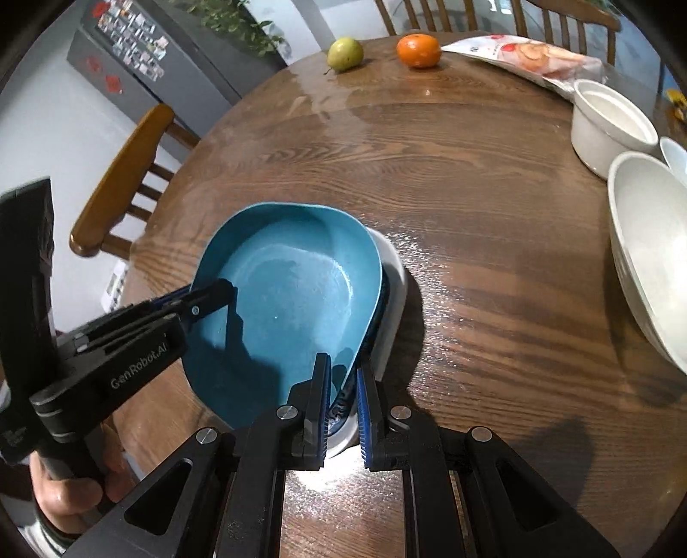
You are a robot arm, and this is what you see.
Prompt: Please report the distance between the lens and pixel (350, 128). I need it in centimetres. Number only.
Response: 24.3

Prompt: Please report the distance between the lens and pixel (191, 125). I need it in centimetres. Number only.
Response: 103.7

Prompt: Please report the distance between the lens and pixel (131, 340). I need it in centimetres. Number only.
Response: 8.1

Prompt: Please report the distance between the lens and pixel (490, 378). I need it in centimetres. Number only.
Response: 12.4

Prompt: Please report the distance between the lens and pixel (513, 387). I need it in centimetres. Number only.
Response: 11.7

